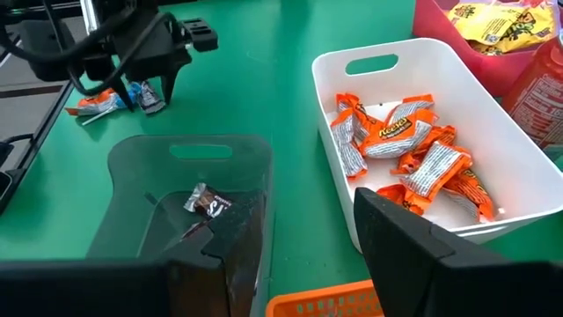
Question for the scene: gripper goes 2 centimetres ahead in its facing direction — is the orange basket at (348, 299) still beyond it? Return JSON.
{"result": true}
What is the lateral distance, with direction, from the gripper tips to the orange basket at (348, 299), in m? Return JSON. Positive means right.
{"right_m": 0.035}
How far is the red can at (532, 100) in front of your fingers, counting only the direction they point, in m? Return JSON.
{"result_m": 0.131}
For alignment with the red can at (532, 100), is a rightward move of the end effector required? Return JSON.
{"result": true}
